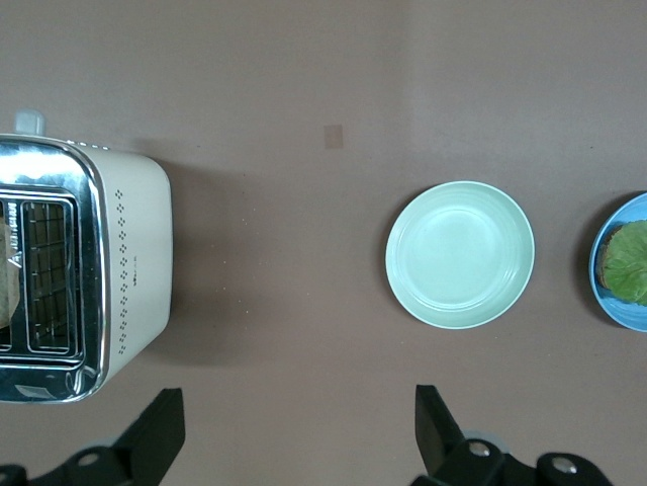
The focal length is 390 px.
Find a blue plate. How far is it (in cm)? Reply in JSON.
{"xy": [628, 314], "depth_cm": 54.1}
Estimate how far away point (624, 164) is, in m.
0.525
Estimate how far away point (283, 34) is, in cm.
49.3
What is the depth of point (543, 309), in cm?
55.4
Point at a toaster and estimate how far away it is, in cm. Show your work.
Pixel: (86, 227)
Edges: (86, 144), (86, 396)
Size in the image = 396 − 144 = 252 px
Physical size ≈ 23.9 cm
Distance = focal length × physical size ÷ size in the image = 390 × 23.9 ÷ 252 = 37.0 cm
